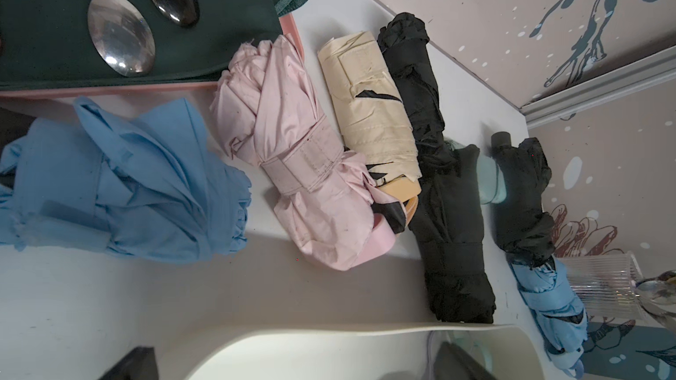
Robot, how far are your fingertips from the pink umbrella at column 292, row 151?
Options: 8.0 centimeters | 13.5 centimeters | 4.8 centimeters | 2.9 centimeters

13.5 centimeters

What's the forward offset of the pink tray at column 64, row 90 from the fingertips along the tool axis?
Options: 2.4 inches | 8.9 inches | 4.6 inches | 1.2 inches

4.6 inches

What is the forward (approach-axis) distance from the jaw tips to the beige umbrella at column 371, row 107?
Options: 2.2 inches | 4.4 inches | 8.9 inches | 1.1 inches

8.9 inches

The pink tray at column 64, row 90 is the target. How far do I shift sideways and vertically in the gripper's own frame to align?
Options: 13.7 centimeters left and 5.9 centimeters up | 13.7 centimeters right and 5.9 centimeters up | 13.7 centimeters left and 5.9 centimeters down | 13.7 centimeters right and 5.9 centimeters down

13.7 centimeters left and 5.9 centimeters up

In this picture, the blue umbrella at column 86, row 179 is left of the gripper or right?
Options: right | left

left

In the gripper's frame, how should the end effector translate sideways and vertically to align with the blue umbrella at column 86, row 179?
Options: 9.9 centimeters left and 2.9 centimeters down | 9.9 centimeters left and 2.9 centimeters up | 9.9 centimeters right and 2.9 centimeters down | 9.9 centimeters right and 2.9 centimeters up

9.9 centimeters left and 2.9 centimeters up

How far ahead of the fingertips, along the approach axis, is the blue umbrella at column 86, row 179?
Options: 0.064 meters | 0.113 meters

0.064 meters

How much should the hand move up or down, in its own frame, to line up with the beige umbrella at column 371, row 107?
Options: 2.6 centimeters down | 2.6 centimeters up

2.6 centimeters up

